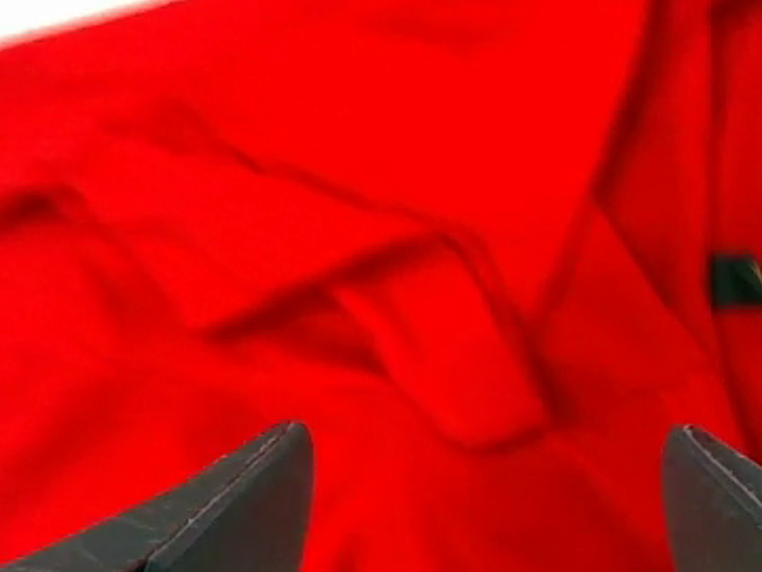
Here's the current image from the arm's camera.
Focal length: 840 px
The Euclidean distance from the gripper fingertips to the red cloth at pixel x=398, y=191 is 5 in.
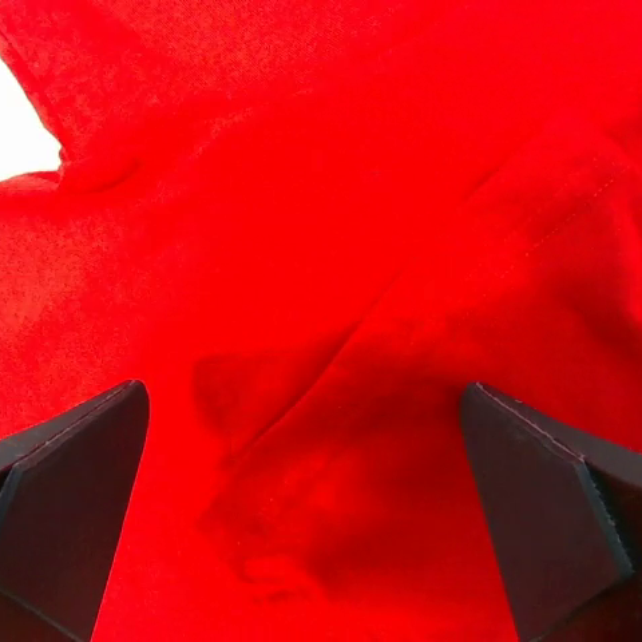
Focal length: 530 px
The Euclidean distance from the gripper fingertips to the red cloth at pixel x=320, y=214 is 2 in.
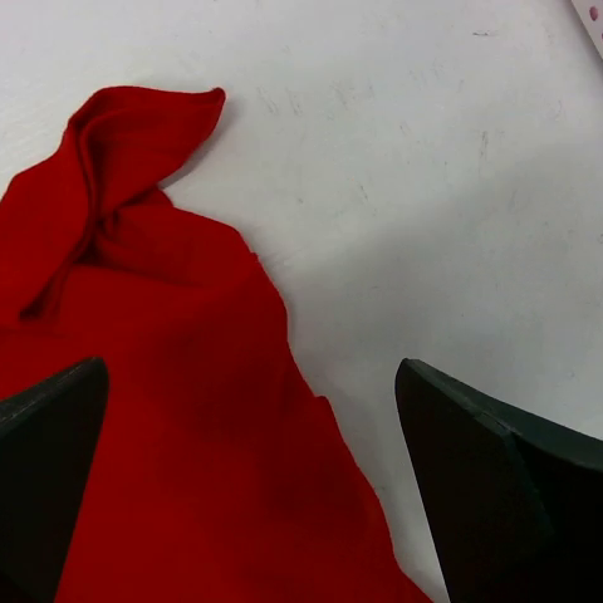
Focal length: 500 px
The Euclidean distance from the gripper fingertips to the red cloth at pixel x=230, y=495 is 3 in.
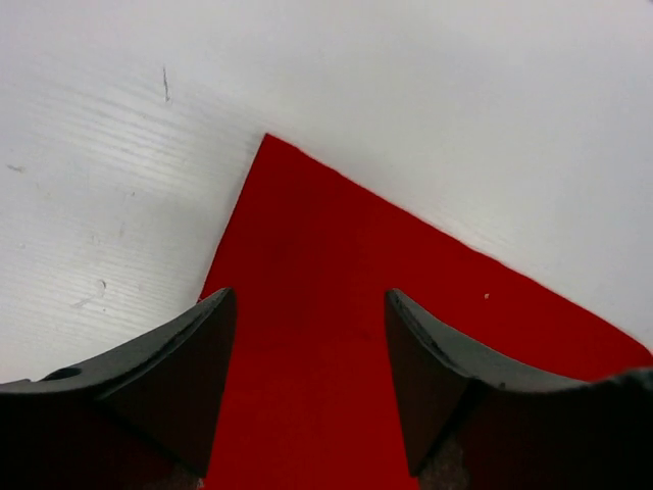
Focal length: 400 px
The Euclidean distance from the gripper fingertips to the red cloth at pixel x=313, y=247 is 4 in.
